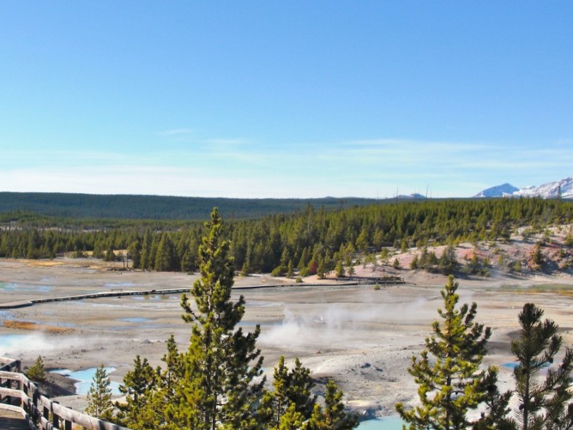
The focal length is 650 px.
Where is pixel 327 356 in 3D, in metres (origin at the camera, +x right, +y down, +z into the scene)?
(2.28, 8.03, 36.87)

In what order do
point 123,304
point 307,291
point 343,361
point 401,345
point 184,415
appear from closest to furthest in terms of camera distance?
point 184,415 → point 343,361 → point 401,345 → point 123,304 → point 307,291

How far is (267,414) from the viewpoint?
55.3ft

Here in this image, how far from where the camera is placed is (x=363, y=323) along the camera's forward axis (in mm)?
51980

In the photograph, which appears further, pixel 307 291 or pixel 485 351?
pixel 307 291

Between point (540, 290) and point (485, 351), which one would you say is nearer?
point (485, 351)

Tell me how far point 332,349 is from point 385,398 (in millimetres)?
11655

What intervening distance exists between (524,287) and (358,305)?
2863cm

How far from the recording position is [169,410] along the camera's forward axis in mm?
15458

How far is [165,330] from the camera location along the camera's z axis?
154ft

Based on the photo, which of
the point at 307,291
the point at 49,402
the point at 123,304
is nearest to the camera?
the point at 49,402

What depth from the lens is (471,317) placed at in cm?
1842

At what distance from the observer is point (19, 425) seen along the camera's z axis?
38.8ft

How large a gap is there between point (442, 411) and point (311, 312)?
41672mm

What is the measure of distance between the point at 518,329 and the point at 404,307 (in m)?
17.4

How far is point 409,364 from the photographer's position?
113 ft

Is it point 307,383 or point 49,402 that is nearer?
point 49,402

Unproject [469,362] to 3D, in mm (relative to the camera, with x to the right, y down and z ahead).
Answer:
(4815, 3904, 17483)

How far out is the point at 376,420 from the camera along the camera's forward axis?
1003 inches

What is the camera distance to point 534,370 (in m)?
8.73

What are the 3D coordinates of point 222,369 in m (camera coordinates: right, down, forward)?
(-1.66, 4.00, 16.65)

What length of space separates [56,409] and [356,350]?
30.8 m

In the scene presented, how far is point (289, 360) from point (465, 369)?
1947cm
